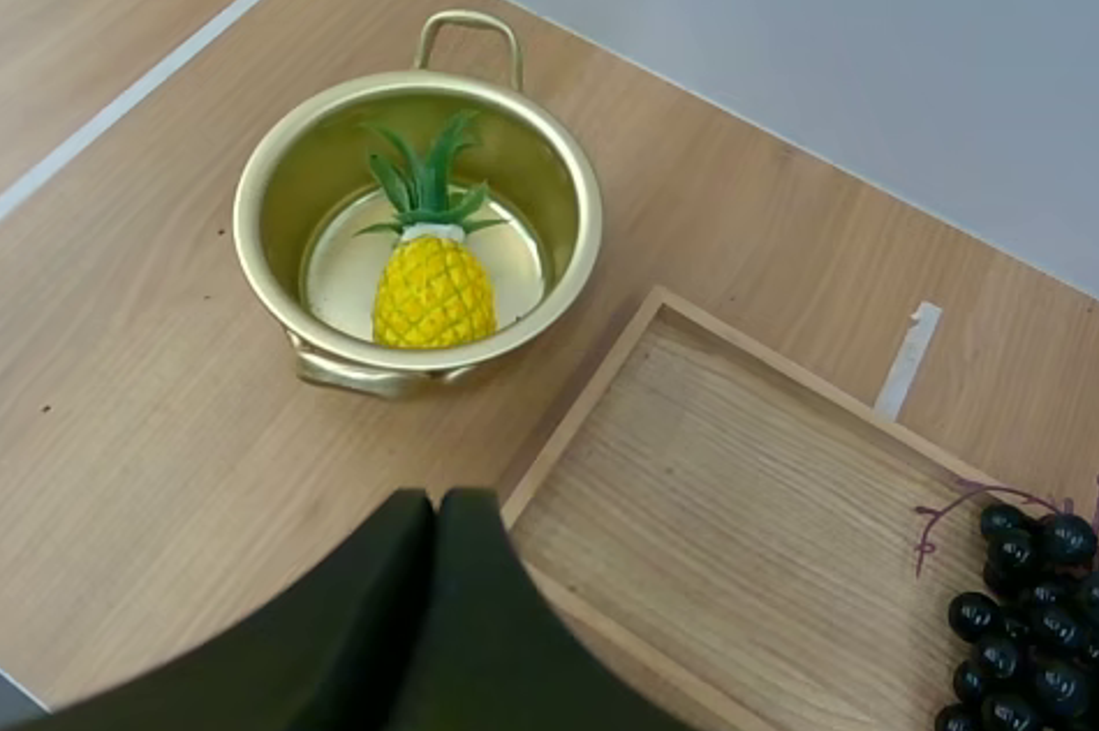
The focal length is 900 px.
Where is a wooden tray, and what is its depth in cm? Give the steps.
Location: (713, 519)
Endpoints: (543, 446), (950, 690)
Size in the image = sqrt((950 - 543)^2 + (690 - 446)^2) = 475 px
Physical size: about 20.1 cm
Distance from the camera = focal length * physical size / size in the image = 900 * 20.1 / 475 = 38.1 cm
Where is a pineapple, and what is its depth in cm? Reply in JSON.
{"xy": [436, 299], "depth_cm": 39.9}
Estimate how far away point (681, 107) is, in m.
0.544
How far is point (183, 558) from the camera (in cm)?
38.9
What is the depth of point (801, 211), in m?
0.512
